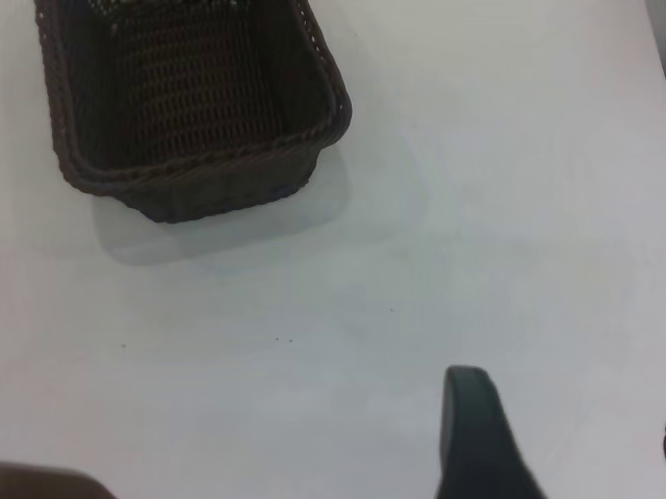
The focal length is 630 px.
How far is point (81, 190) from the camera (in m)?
0.400
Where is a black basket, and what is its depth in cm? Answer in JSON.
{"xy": [187, 103], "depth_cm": 54.8}
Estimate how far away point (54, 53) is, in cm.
44.2
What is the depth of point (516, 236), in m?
0.507
